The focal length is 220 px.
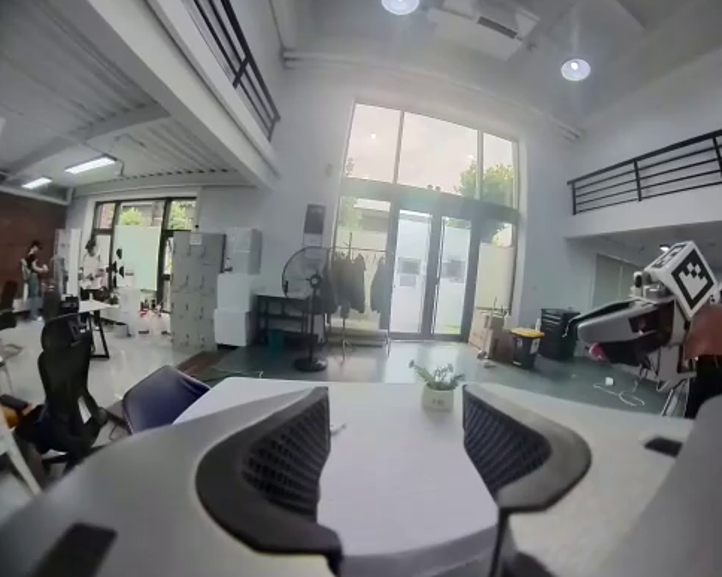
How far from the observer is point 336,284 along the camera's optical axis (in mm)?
3461

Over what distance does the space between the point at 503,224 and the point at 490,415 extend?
16.658 feet

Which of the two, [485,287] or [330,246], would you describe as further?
[485,287]

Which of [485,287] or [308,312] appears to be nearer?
[308,312]

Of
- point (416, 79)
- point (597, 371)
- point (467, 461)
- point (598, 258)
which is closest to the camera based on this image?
point (467, 461)

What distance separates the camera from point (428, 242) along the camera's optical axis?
397.8cm

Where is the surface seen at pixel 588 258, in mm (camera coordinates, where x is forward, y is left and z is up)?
(3794, -5488, 702)

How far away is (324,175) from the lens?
137.46 inches

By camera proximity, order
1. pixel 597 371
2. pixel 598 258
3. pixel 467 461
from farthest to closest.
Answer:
pixel 598 258
pixel 597 371
pixel 467 461

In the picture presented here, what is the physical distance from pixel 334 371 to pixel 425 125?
185.99 inches

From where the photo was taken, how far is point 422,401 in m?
0.796

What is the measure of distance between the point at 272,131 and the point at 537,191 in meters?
5.373

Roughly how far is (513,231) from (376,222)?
296.2cm

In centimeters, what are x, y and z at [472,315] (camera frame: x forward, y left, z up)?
(407.1, -217.9, -54.9)

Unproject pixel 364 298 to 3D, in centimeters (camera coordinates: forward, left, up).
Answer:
(343.1, -5.4, -16.0)

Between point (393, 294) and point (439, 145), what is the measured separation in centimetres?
314.6

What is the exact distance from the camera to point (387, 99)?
3538 mm

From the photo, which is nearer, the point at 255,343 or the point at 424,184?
the point at 255,343

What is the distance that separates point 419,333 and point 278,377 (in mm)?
2652

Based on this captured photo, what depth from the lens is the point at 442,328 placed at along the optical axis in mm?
4122

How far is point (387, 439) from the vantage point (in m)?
0.609

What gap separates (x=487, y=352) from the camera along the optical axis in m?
3.232

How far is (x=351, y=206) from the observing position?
3.806 meters
